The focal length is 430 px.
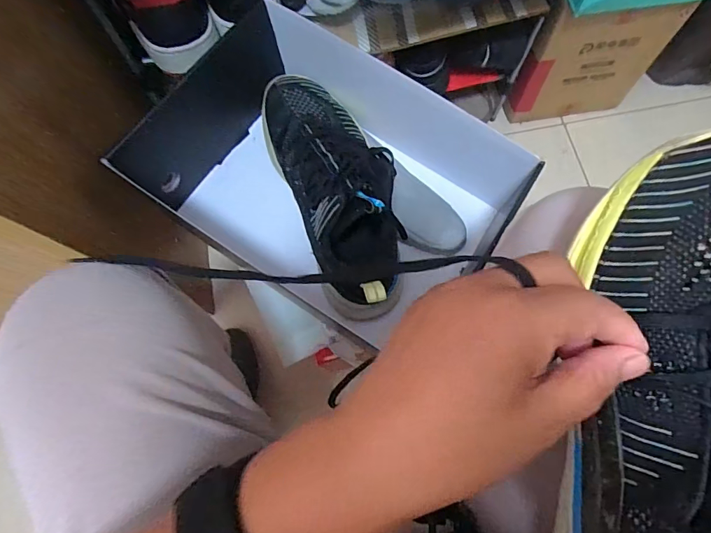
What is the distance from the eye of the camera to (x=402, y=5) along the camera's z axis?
1.855ft

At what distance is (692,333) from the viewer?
181mm

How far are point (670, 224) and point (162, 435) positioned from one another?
0.940 feet

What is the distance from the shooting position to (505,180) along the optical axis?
1.456 ft

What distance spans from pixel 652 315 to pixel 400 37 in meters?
0.502

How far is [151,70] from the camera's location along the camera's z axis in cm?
56.3

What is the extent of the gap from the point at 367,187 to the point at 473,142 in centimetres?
13.2

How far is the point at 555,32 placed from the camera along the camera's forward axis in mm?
597

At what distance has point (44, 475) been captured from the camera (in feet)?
0.826

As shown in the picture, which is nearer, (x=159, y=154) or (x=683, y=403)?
(x=683, y=403)

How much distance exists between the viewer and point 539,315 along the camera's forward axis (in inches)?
5.93

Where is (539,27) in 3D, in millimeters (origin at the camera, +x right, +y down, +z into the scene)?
(270, -349, 601)

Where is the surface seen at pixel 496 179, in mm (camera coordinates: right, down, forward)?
(153, -95, 455)

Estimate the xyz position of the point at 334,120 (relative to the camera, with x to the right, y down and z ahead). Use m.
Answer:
(-0.022, -0.163, 0.480)

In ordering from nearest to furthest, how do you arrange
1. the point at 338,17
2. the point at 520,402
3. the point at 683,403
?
the point at 520,402 → the point at 683,403 → the point at 338,17

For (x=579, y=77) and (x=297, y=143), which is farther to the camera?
(x=579, y=77)

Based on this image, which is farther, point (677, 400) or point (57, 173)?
point (57, 173)

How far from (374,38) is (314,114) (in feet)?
0.571

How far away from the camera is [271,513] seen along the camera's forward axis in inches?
6.32

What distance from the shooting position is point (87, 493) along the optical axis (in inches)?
9.84

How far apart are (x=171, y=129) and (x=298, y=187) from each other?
6.34 inches

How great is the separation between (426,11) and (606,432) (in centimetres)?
56.2

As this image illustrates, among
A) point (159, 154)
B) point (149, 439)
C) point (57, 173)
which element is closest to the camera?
point (149, 439)
